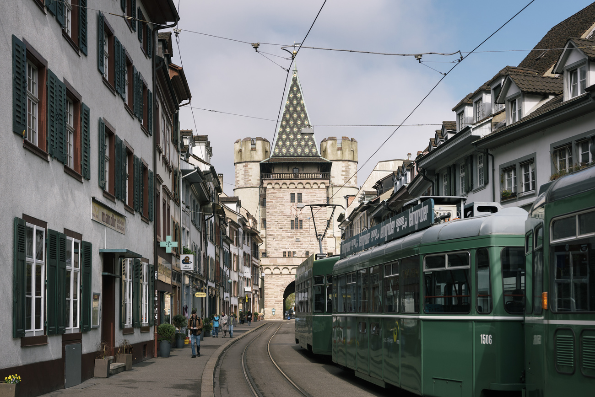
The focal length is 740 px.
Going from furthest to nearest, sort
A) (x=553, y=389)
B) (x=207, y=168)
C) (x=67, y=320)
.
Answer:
(x=207, y=168)
(x=67, y=320)
(x=553, y=389)

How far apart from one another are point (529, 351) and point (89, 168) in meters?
9.74

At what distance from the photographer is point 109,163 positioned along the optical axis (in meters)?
17.3

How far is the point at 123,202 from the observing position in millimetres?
18281

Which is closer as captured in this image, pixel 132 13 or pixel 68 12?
pixel 68 12

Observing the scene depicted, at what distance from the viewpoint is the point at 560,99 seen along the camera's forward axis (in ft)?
77.1

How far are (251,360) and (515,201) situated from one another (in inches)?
404

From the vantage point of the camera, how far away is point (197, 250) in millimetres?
42375

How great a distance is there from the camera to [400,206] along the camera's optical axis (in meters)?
45.1

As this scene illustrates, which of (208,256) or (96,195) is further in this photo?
(208,256)

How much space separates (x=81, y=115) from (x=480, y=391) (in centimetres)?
915

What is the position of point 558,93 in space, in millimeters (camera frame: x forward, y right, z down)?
(24688, 8648, -3500)

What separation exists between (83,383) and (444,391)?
7320 mm

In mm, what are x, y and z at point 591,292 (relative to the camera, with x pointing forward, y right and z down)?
(6730, 2660, 847)

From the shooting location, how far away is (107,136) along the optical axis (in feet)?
56.6

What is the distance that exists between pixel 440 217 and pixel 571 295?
14.7 ft

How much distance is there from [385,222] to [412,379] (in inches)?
144

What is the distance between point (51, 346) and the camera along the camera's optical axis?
12.4 meters

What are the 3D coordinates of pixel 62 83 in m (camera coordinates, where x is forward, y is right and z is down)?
(13.02, -4.12, -2.01)

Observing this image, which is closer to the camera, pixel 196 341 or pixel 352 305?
pixel 352 305

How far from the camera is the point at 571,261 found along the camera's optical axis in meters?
7.14

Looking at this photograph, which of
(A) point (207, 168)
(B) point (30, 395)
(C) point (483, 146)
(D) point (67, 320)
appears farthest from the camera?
(A) point (207, 168)

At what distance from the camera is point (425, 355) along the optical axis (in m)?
10.6
